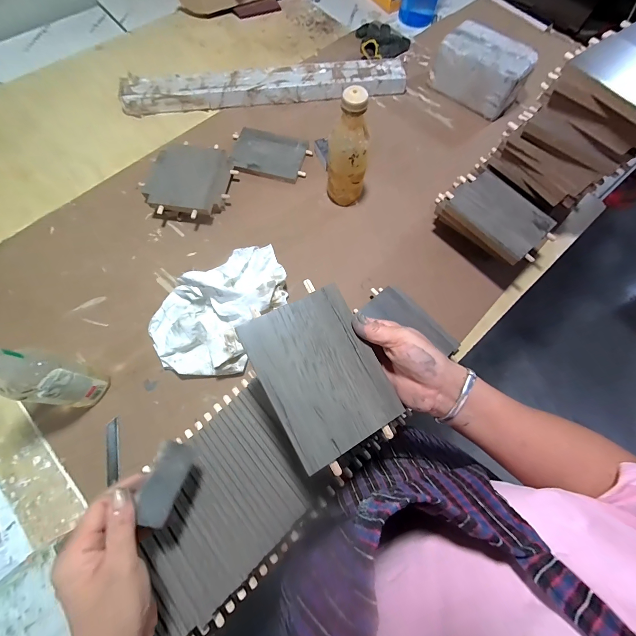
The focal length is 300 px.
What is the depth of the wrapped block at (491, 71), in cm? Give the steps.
Edge pixels: (441, 43), (521, 90)
True size ≈ 22.4 cm
Apparent size = √((521 - 441)² + (90 - 43)²) = 93 px
Distance = focal length · true size / apparent size = 300 · 22.4 / 93 = 72.3 cm
